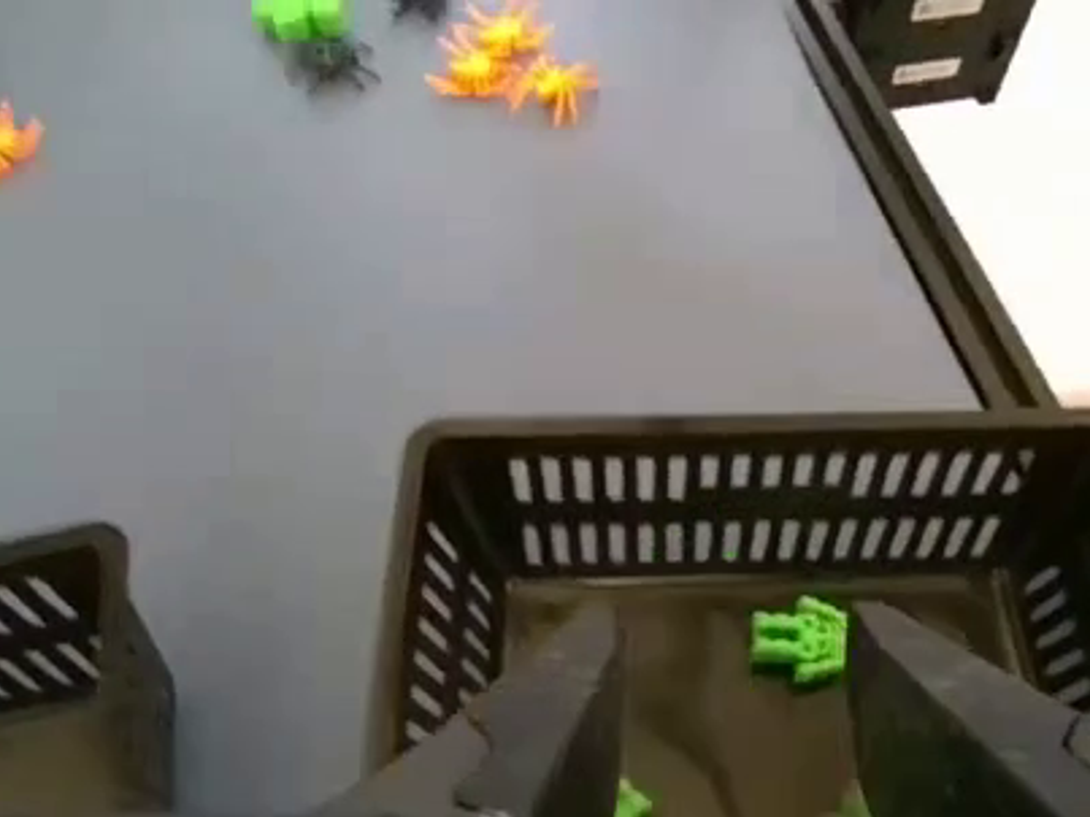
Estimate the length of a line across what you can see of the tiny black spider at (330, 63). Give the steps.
Actual size ≈ 2.7 cm
Opposite edges: (293, 63), (363, 63)
Apparent size = 363 - 293 = 70 px
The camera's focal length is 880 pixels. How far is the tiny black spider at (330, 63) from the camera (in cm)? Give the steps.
Depth = focal length · actual size / apparent size = 880 · 2.7 / 70 = 33.9 cm
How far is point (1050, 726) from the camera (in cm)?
7.0
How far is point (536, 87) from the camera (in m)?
0.319
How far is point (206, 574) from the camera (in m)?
0.226
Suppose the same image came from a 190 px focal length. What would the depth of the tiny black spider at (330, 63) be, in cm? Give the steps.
Depth = focal length · actual size / apparent size = 190 · 2.7 / 70 = 7.3 cm
